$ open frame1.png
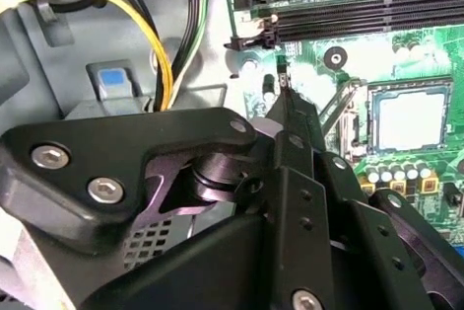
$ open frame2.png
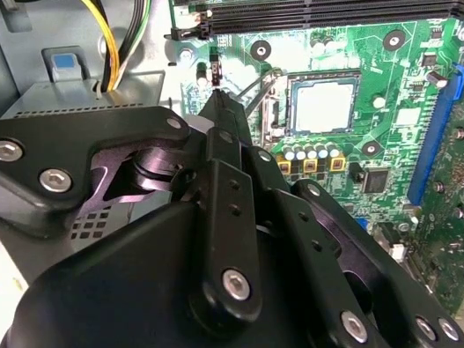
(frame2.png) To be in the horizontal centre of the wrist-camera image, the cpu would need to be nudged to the left.
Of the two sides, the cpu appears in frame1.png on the right.
